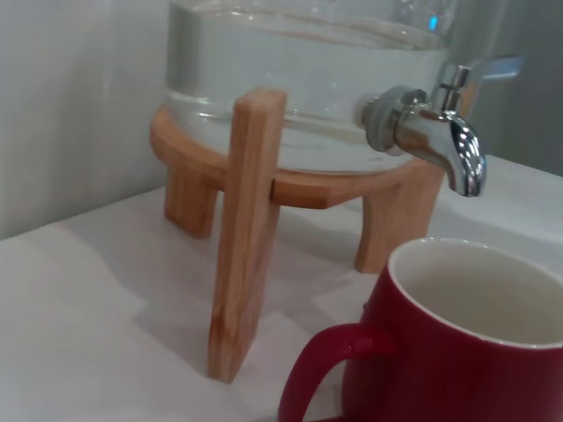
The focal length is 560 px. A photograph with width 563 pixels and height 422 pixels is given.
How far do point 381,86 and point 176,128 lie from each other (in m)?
0.10

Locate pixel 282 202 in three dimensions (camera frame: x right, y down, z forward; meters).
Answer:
(0.001, -0.004, 0.258)

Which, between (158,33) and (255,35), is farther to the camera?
(158,33)

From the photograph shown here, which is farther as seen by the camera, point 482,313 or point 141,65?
point 141,65

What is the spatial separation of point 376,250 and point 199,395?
164 millimetres

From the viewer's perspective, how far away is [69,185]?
0.40m

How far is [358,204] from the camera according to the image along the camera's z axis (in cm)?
49.8

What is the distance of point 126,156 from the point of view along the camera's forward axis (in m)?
0.44

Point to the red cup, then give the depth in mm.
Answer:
(465, 363), 200 mm

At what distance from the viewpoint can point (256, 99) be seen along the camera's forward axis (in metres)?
0.22

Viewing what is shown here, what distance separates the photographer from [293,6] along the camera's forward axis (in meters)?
0.33

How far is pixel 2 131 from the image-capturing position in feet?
1.14

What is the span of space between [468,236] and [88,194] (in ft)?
1.00

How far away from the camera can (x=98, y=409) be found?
0.25 meters

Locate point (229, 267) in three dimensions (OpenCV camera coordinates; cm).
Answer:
(-2.3, 2.5, 24.7)

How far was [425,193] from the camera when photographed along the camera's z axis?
1.193 ft

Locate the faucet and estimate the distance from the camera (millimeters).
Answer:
(438, 135), 245 millimeters

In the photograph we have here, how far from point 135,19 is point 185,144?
6.50 inches
